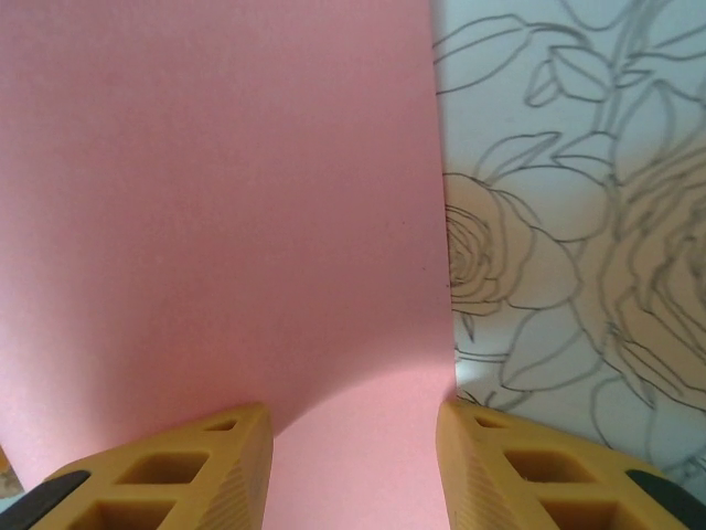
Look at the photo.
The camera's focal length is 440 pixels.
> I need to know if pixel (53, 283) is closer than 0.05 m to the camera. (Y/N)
N.
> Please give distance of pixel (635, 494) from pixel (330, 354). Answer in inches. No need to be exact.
The distance is about 2 in.
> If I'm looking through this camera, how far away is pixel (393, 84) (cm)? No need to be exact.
7 cm or so.
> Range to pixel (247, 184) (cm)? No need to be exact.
The camera is 8 cm from pixel (247, 184).
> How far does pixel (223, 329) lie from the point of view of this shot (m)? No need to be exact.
Roughly 0.09 m.
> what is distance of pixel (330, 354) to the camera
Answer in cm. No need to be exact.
Estimated at 9 cm.
